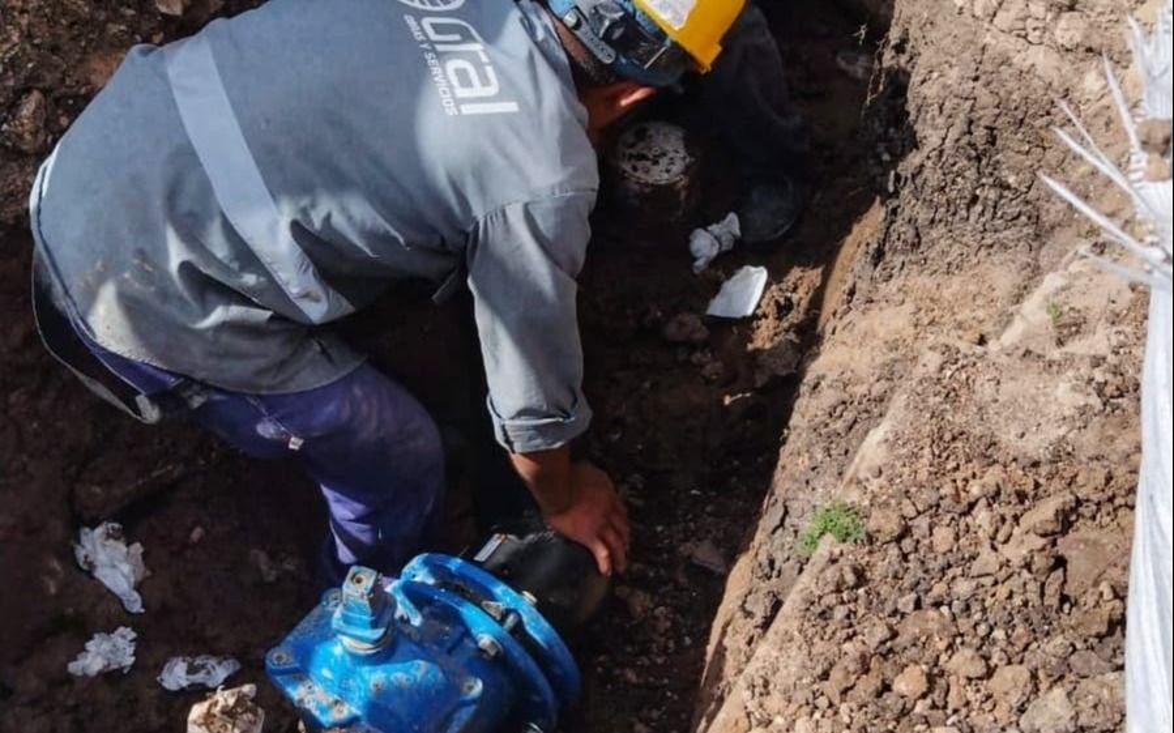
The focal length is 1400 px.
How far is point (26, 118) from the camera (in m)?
3.08
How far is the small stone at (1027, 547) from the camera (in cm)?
242.6
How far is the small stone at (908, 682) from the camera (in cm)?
236.9
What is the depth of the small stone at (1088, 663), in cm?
230.1
